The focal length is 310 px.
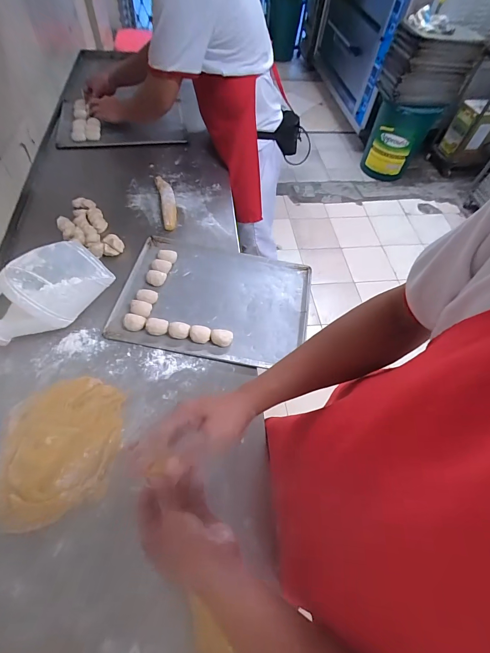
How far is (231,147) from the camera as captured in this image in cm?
105.4

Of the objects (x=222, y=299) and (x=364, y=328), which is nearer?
(x=364, y=328)

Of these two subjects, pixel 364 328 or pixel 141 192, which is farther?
pixel 141 192

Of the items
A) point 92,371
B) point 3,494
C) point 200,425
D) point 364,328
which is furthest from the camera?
point 92,371

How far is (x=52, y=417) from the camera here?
56.7cm

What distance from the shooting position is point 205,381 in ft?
2.245

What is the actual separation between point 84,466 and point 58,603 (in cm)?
18.7

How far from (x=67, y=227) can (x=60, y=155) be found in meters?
0.437

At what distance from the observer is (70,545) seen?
19.97 inches

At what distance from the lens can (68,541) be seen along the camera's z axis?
1.670ft

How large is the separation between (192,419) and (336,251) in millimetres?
1987

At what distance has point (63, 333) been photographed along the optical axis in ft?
2.354

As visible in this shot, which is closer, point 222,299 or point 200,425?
point 200,425

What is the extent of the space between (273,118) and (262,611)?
124.1 centimetres

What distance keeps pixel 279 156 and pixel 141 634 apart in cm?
131.0

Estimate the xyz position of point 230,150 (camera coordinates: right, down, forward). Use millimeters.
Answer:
(-50, -594, 1060)

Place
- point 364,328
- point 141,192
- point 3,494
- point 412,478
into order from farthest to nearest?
point 141,192, point 3,494, point 364,328, point 412,478

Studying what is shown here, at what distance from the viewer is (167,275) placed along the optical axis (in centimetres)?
80.7

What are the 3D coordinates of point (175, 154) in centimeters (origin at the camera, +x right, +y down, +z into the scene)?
(-24.9, -61.9, 113.3)

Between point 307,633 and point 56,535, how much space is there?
1.382 ft

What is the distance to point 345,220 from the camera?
7.404ft

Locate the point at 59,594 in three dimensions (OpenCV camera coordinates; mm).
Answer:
(-282, 407, 477)

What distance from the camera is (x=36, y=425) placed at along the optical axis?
1.820ft
